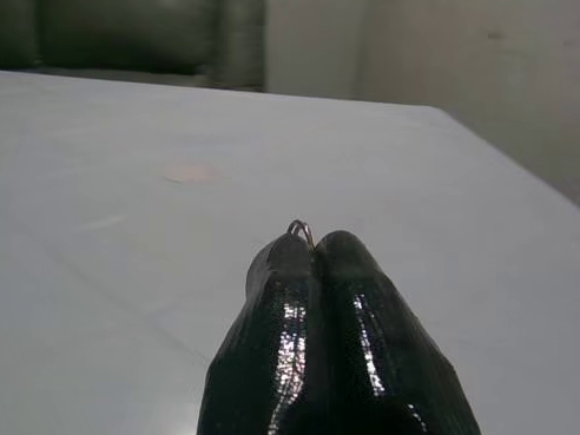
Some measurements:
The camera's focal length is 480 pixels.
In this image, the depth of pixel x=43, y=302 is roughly 27 cm.
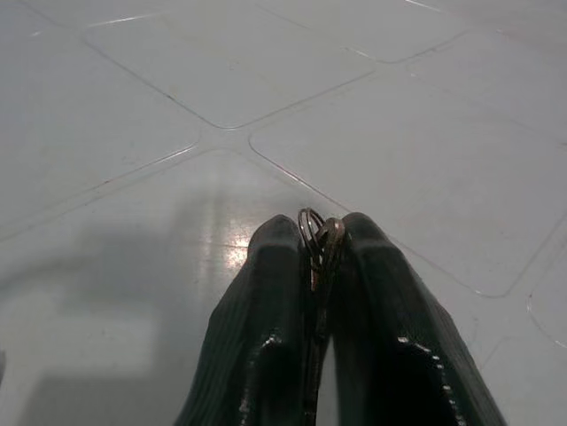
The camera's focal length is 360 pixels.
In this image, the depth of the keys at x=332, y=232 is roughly 10 cm.
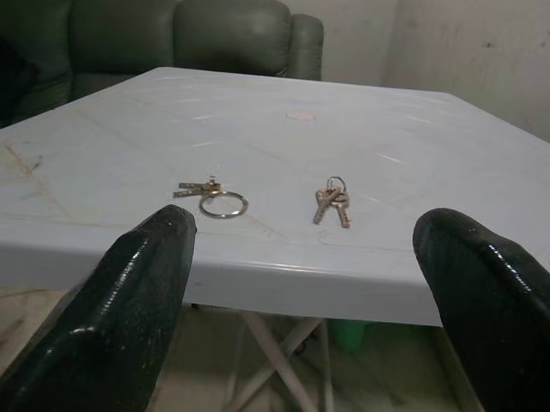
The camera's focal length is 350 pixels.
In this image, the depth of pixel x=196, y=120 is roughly 53 cm.
